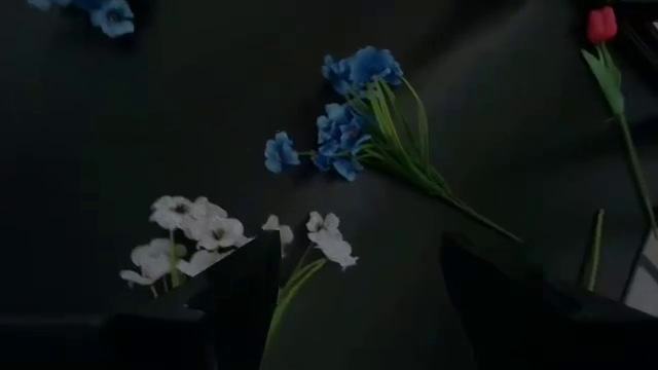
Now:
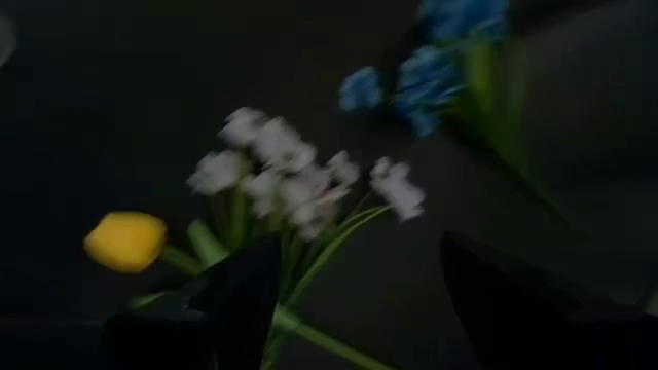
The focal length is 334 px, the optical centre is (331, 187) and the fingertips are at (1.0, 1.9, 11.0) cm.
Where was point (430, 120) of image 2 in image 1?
[352, 167]
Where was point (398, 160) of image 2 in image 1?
[327, 212]
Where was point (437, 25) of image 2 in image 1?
[341, 80]
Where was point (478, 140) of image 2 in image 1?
[400, 176]
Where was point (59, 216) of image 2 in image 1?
out of view
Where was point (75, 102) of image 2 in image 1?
out of view
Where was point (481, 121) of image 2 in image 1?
[397, 160]
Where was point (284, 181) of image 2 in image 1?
[219, 256]
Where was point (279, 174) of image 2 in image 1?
[212, 251]
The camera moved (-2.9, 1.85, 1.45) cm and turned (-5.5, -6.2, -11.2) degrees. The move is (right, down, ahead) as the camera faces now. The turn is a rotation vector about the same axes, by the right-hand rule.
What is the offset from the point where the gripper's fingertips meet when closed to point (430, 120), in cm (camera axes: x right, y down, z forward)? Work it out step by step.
Match in image 1: (352, 167)
Lens distortion: small
Corrected for the turn = (352, 167) rotated by (5.5, 6.2, 11.2) degrees = (396, 142)
Parallax in x = 396 - 430 = -34 px
Pixels from centre = 396 - 331 = 65 px
Depth = (focal length × move right - pixels from centre × move ahead) / parallax = (334 × (-2.9) - 65 × 1.45) / (-34) = (-968.6 - 94.25) / (-34) = -1062.85 / (-34) = 31.3 cm
Right of the camera = (x - centre x) × depth / focal length = (430 - 331) × 31.3 / 334 = 9.3 cm
Down from the camera = (y - centre y) × depth / focal length = (120 - 187) × 31.3 / 334 = -6.3 cm
Offset = (right, down, depth) - fingertips = (9.3, -6.3, 31.3) - (1.0, 1.9, 11.0) = (8.3, -8.2, 20.3) cm
Between the fingers? no
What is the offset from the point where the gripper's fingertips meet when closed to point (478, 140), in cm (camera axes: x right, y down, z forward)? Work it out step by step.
Match in image 1: (400, 176)
Lens distortion: small
Corrected for the turn = (400, 176) rotated by (5.5, 6.2, 11.2) degrees = (443, 161)
Parallax in x = 443 - 478 = -35 px
Pixels from centre = 443 - 331 = 112 px
Depth = (focal length × move right - pixels from centre × move ahead) / parallax = (334 × (-2.9) - 112 × 1.45) / (-35) = (-968.6 - 162.4) / (-35) = -1131 / (-35) = 32.3 cm
Right of the camera ≈ 14.4 cm
Down from the camera ≈ -4.6 cm
Offset = (right, down, depth) - fingertips = (14.4, -4.6, 32.3) - (1.0, 1.9, 11.0) = (13.4, -6.5, 21.3) cm
Between the fingers? no
